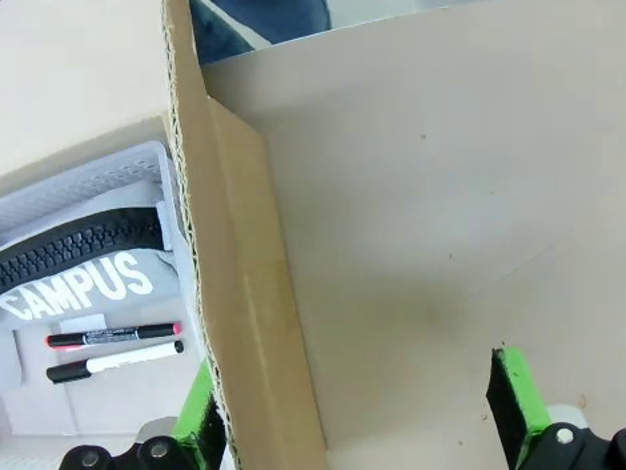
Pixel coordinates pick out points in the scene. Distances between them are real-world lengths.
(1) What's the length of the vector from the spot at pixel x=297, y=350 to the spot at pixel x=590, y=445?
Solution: 24.0 centimetres
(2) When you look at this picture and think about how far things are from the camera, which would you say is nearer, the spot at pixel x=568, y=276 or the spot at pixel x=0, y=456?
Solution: The spot at pixel x=568, y=276.
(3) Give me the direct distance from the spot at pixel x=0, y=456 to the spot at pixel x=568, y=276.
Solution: Approximately 51.1 centimetres.
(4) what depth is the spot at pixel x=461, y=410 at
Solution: The depth is 31.8 centimetres.
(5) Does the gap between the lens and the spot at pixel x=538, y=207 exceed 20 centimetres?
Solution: yes
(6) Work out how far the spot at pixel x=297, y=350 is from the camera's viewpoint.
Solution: That's 31.6 centimetres.
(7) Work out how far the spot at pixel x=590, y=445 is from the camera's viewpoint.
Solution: Estimated at 8.9 centimetres.
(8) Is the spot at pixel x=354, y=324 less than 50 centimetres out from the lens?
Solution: yes
